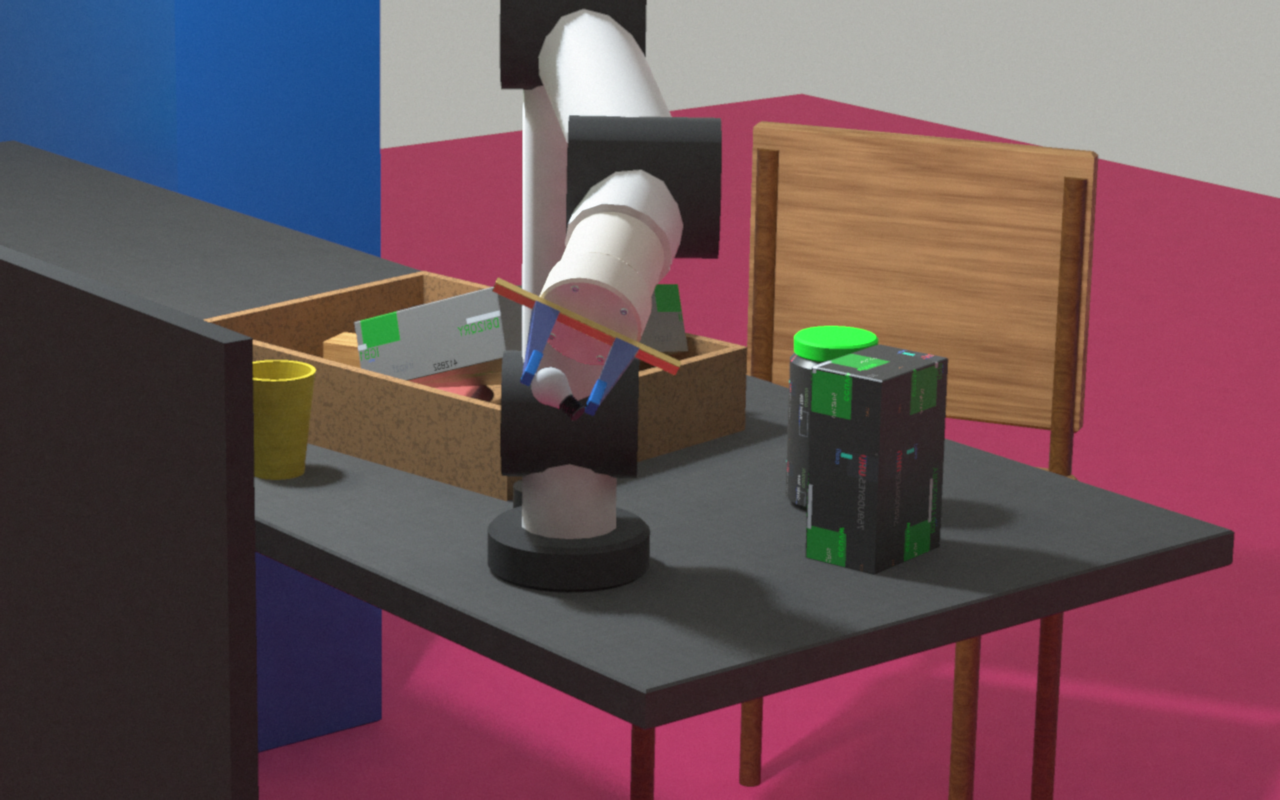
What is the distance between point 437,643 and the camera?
15.174 feet

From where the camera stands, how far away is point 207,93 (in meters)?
3.94

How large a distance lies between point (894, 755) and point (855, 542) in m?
1.81

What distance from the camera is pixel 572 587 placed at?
240.9 cm

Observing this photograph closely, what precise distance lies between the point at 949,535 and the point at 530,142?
50.0 cm

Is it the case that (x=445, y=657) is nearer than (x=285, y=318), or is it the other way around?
(x=285, y=318)

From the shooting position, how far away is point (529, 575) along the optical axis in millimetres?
2414

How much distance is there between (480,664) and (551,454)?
2175mm

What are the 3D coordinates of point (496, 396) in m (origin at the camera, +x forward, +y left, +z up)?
(2.928, 0.129, 0.003)

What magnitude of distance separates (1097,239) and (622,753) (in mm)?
3319

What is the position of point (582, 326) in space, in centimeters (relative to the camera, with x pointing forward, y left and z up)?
(205.6, 3.6, 4.6)

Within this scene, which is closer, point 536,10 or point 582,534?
point 536,10

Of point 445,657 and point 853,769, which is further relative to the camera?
point 445,657

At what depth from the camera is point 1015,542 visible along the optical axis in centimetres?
255.2

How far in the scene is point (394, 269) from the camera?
11.204 feet

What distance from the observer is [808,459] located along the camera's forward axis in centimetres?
260.2

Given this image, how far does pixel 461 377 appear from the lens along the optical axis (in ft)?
9.15
